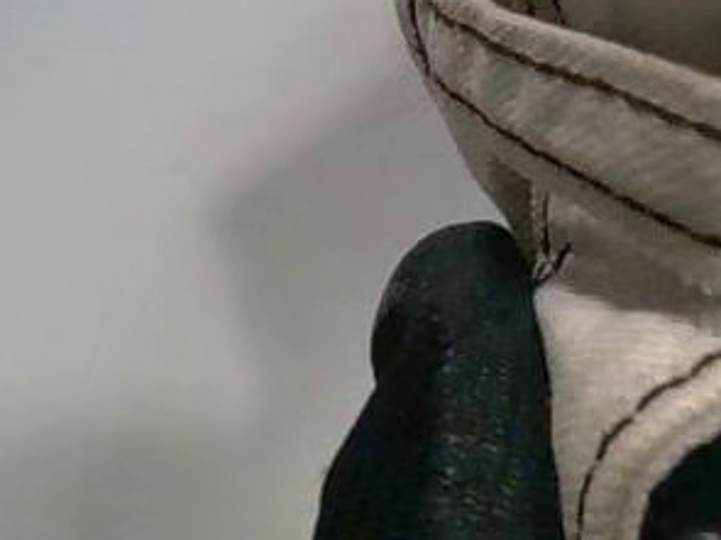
The actual distance between the spot at (538, 147) and the spot at (563, 492) is close to 2.4 cm.
The spot at (670, 270) lies at a distance from the spot at (690, 30) of about 1.5 cm.
The camera depth at the spot at (538, 147) is 6.9 cm.
The camera depth at the spot at (602, 30) is 6.4 cm.
The camera's distance to the spot at (670, 270) comes out to 6.1 cm.
From where the picture was taken, the spot at (563, 492) is about 5.9 cm away.
The distance of the spot at (680, 64) from the spot at (582, 23) is about 0.8 cm.
